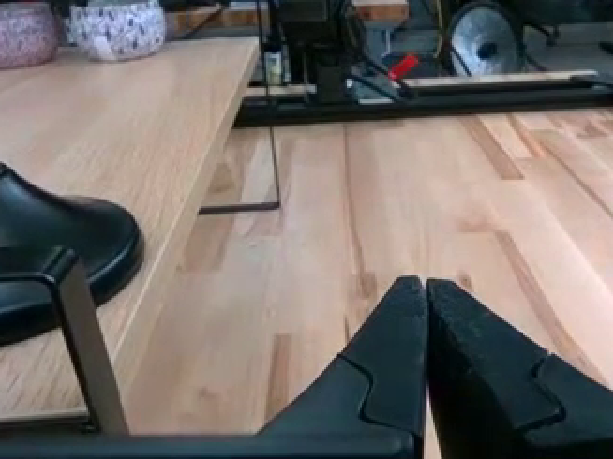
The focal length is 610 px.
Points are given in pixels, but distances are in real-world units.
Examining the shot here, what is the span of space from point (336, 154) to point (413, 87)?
8.36 inches

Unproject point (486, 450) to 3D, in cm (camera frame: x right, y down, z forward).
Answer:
(2.1, 2.6, 7.0)

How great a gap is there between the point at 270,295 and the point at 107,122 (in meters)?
0.166

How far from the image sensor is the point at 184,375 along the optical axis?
0.357 m

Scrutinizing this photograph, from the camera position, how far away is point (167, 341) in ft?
1.267

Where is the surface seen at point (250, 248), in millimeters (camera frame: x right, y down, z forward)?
(-42, 14, 480)

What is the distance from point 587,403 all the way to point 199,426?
0.935ft

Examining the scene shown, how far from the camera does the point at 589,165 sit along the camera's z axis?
0.562 meters

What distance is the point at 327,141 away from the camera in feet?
2.242

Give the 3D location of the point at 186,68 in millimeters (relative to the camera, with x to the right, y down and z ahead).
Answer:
(-77, -105, 404)

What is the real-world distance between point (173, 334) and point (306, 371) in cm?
9.4

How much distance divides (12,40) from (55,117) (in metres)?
0.178

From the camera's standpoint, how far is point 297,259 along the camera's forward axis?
0.458m

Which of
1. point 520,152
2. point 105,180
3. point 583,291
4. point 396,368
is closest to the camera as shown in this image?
point 396,368

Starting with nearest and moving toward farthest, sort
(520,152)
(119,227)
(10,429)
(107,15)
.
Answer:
(10,429) → (119,227) → (107,15) → (520,152)

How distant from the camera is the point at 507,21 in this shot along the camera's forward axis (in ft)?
10.682

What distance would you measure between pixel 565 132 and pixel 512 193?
18.3 centimetres

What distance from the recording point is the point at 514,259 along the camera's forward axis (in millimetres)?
429

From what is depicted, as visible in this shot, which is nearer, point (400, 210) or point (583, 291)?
point (583, 291)

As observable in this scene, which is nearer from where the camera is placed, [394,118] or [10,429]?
[10,429]

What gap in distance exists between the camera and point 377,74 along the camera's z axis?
2.498 ft

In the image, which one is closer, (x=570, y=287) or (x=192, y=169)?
(x=192, y=169)

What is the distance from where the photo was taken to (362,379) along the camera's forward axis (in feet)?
0.225
